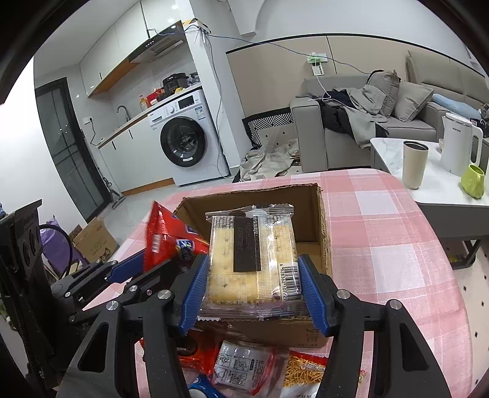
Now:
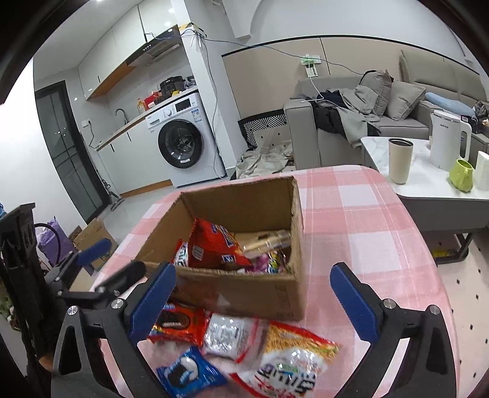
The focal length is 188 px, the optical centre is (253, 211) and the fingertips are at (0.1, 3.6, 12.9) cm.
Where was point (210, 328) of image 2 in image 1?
[220, 356]
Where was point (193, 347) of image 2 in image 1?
[201, 376]
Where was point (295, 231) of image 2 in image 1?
[327, 251]
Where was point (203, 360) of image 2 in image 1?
[213, 390]
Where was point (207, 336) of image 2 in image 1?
[218, 366]
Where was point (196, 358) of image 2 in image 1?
[206, 388]
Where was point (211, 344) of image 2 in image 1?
[223, 375]
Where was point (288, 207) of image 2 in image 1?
[311, 219]
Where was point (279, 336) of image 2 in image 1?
[301, 369]
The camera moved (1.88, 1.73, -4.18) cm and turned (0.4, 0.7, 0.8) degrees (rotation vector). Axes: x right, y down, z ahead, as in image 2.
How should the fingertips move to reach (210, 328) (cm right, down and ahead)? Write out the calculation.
Same point in image 1: (220, 356)
Lens distortion: too large to triangulate
Estimated depth ≈ 20.8 cm
Right of the camera ≈ -5.7 cm
Down from the camera ≈ 15.2 cm
From the fingertips = (right, down, depth) − fingertips = (-5.7, 15.2, 20.8) − (0.1, 3.6, 12.9) = (-5.8, 11.6, 7.9) cm
Between the fingers? no
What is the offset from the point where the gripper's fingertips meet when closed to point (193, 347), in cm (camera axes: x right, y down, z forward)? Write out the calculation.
Same point in image 1: (201, 376)
Lens distortion: too large to triangulate
Estimated depth ≈ 19.4 cm
Right of the camera ≈ -8.0 cm
Down from the camera ≈ 18.1 cm
From the fingertips = (right, down, depth) − fingertips = (-8.0, 18.1, 19.4) − (0.1, 3.6, 12.9) = (-8.1, 14.5, 6.5) cm
Between the fingers? no
